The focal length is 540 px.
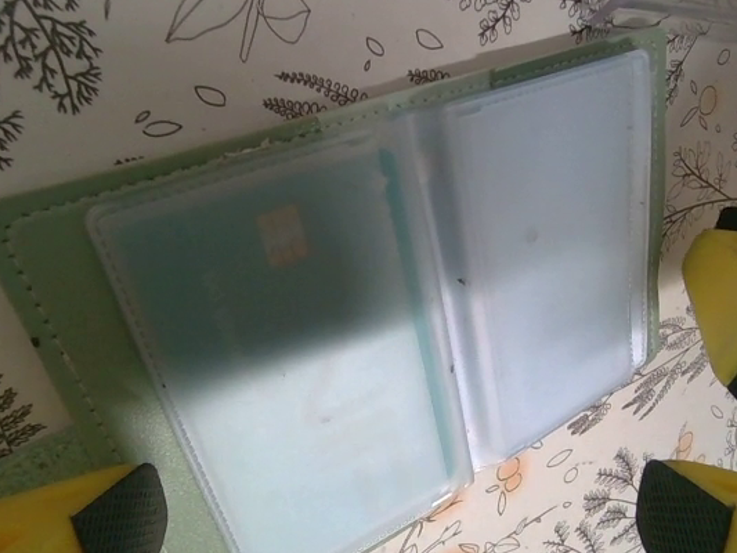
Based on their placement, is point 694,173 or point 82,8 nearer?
point 82,8

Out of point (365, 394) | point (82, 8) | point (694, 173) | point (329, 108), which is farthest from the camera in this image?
point (694, 173)

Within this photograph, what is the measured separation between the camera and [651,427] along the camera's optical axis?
0.642ft

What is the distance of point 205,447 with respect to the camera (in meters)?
0.11

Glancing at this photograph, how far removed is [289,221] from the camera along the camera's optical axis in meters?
0.11

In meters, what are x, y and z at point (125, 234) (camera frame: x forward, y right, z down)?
(0.095, -0.042, -0.007)

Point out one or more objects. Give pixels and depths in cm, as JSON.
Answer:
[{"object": "card holder", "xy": [26, 277], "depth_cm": 9.0}, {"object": "teal card", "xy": [262, 373], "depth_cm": 11.4}]

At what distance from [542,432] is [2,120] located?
15.4 cm

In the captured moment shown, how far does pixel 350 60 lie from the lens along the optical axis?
107 mm

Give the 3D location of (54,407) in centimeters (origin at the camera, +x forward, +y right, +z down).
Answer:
(9.6, -5.5, 2.3)

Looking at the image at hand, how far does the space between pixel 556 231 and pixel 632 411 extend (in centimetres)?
8.4

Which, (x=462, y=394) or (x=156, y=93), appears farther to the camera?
(x=462, y=394)

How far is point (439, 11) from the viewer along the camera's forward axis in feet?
0.37

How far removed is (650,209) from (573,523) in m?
0.11

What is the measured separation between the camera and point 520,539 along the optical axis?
172mm

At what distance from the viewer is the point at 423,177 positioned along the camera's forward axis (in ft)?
0.40

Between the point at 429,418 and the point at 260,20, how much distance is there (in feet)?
0.33

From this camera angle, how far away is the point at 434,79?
117mm
